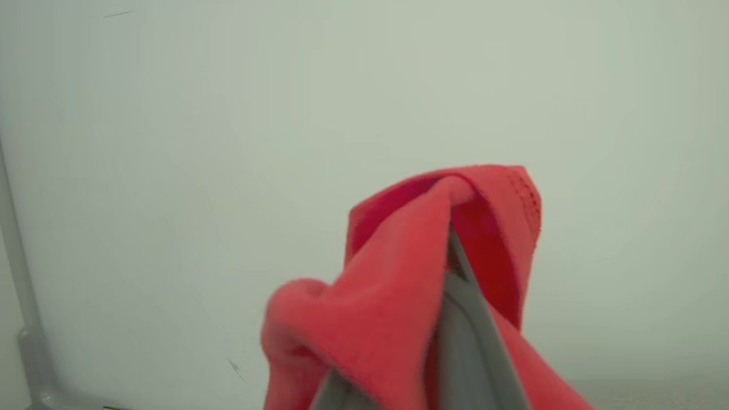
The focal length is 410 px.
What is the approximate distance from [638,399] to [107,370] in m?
0.97

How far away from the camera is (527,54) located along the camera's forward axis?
1.835ft

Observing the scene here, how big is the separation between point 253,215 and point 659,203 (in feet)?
2.12

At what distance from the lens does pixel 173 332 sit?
830mm

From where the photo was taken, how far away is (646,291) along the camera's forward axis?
23.62 inches

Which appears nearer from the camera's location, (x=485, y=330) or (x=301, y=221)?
(x=485, y=330)

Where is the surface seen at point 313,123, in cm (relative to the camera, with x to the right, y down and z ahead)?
(-8.0, -13.0, 66.5)

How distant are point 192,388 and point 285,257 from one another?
368 mm

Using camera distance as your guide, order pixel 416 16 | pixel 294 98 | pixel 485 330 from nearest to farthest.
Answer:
pixel 485 330 → pixel 416 16 → pixel 294 98

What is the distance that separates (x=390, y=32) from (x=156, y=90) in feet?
1.34

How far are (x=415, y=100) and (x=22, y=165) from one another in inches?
29.95

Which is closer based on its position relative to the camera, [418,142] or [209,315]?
[418,142]

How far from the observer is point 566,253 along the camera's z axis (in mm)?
616

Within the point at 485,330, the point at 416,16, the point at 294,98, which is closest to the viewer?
the point at 485,330

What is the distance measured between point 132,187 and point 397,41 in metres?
0.54

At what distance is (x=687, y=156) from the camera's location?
536 millimetres

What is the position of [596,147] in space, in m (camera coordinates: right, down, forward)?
(0.333, -0.083, 0.564)

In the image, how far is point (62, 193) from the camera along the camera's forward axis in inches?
32.01

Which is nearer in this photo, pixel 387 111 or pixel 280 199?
pixel 387 111

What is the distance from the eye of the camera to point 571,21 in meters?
0.54

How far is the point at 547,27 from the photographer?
0.55 metres

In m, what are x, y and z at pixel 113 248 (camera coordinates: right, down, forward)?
(-0.477, 0.083, 0.815)

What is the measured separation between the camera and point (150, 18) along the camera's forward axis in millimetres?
690
